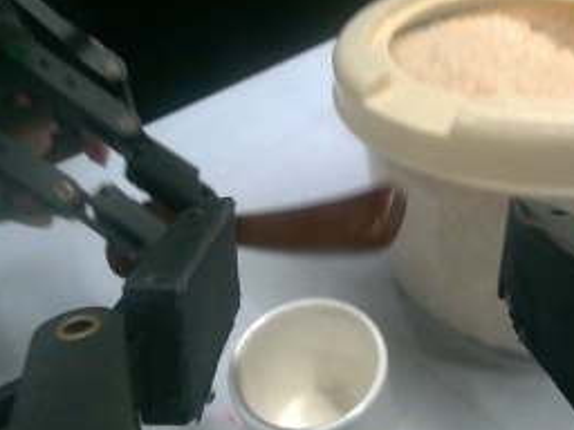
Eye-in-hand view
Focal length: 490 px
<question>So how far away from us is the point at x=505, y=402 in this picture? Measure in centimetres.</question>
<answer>roughly 23.0cm</answer>
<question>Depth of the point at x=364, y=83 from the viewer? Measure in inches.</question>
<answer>roughly 7.4in</answer>
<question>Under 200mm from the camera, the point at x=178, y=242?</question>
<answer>yes</answer>
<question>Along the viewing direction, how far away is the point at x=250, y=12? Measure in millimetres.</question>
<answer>roughly 1226mm</answer>
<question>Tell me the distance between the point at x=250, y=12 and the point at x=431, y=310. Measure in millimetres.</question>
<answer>roughly 1138mm</answer>
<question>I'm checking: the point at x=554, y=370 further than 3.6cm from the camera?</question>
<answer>yes</answer>
